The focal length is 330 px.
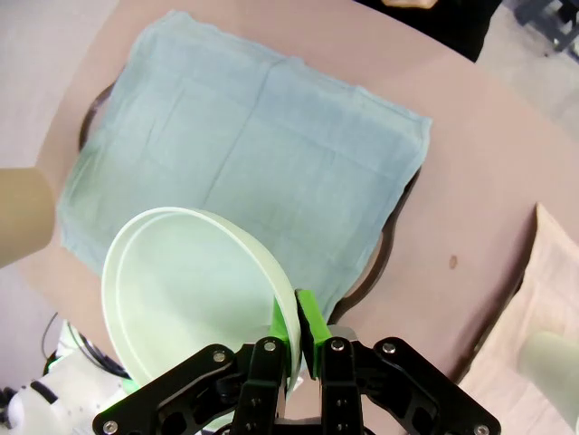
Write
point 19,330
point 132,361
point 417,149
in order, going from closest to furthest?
point 132,361
point 417,149
point 19,330

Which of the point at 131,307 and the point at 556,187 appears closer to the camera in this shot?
the point at 131,307

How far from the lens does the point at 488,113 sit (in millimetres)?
344

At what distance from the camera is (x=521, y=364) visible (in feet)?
1.10

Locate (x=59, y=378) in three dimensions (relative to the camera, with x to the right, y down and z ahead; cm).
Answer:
(-42.3, 27.6, 43.7)

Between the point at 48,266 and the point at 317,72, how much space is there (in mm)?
491

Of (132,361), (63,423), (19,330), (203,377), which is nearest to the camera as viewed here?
(203,377)

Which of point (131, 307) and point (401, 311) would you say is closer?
point (131, 307)

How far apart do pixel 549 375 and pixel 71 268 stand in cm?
65.1

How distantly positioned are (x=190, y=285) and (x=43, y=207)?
0.418ft

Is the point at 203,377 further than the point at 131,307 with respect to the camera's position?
No

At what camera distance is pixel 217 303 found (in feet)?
0.56

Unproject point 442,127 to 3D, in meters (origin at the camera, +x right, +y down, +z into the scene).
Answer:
(0.177, -0.116, 0.352)

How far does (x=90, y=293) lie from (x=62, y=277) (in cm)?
6.1

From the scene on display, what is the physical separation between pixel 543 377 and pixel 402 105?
0.37 m

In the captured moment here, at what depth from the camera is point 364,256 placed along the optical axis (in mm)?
355

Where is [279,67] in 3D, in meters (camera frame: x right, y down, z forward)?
(-0.017, -0.179, 0.346)

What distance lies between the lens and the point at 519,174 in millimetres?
342

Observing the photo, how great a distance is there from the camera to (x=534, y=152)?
33.8cm

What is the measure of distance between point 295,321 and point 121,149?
1.221ft

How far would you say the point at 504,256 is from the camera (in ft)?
1.14

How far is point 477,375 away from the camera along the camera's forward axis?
1.114ft

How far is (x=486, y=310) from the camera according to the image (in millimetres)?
352
